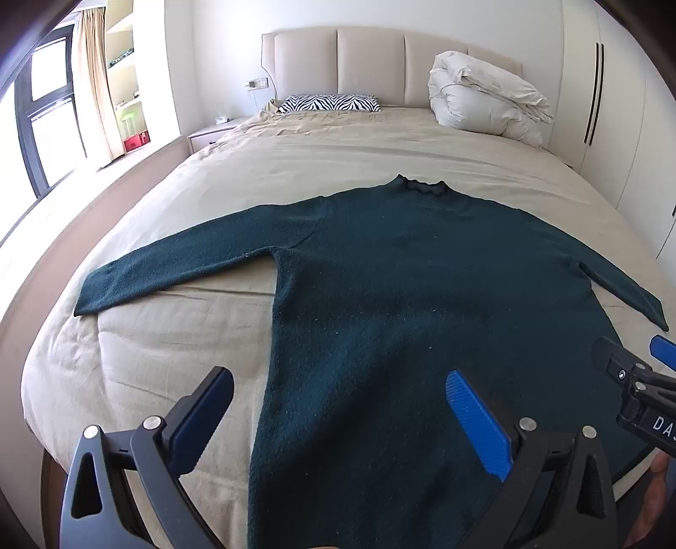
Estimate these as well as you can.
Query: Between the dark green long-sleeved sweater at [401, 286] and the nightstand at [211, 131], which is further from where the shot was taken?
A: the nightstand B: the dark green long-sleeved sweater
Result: A
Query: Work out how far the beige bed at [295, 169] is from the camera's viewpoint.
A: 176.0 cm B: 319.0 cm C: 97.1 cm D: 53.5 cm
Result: D
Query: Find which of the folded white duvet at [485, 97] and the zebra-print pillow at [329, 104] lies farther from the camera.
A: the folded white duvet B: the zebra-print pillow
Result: B
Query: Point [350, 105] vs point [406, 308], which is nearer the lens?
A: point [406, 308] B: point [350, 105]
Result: A
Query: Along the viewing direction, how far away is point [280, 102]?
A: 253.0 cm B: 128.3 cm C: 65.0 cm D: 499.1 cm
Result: B
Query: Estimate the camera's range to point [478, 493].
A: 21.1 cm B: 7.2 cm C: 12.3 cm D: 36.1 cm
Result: C
